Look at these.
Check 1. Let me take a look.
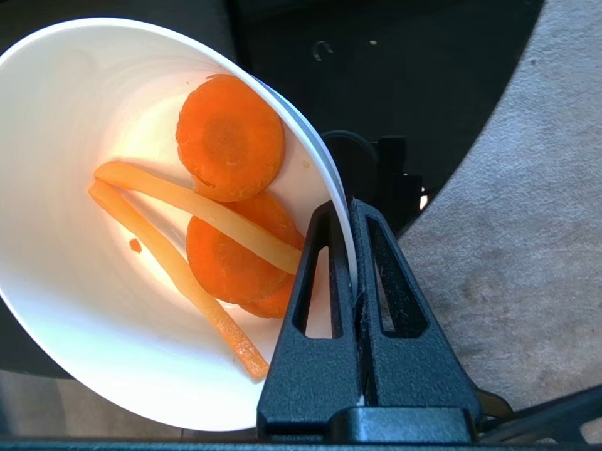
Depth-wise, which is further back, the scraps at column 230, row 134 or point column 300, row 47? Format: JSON {"answer": "point column 300, row 47"}
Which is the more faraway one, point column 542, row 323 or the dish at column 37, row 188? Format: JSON {"answer": "point column 542, row 323"}
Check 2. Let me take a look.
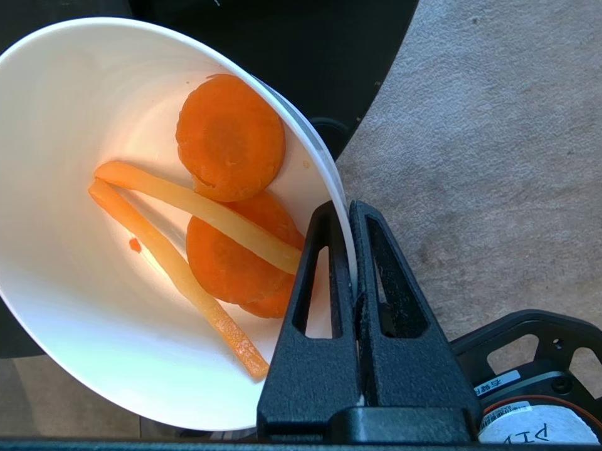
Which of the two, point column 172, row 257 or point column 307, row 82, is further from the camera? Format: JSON {"answer": "point column 307, row 82"}
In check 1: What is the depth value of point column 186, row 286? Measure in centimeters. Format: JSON {"answer_cm": 14.6}
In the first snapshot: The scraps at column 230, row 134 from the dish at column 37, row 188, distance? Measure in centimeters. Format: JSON {"answer_cm": 6.7}
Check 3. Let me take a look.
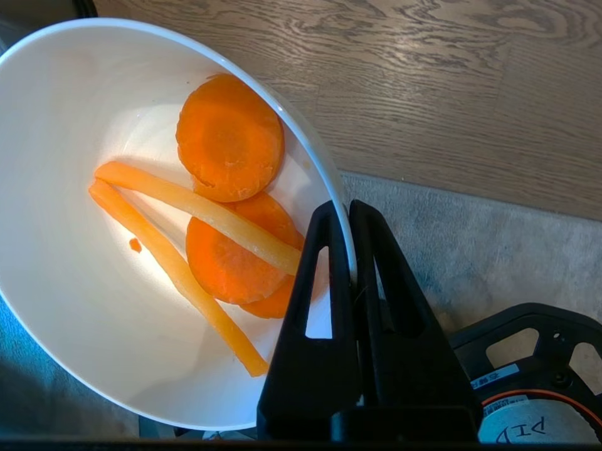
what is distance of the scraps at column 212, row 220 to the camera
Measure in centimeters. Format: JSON {"answer_cm": 13.6}
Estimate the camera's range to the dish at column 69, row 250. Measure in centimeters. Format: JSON {"answer_cm": 15.1}
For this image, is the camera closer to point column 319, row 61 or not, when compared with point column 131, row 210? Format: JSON {"answer": false}
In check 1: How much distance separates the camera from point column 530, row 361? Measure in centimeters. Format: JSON {"answer_cm": 75.7}
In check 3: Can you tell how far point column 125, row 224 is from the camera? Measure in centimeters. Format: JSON {"answer_cm": 15.3}
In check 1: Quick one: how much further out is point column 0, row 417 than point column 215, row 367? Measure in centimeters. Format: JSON {"answer_cm": 89.9}
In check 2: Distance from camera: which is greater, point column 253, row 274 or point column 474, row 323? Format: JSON {"answer": "point column 474, row 323"}
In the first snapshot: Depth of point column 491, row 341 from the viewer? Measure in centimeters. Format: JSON {"answer_cm": 76.5}
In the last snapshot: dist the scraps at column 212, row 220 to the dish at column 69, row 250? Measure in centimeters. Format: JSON {"answer_cm": 5.9}
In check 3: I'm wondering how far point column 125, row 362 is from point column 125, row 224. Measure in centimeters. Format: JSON {"answer_cm": 5.1}
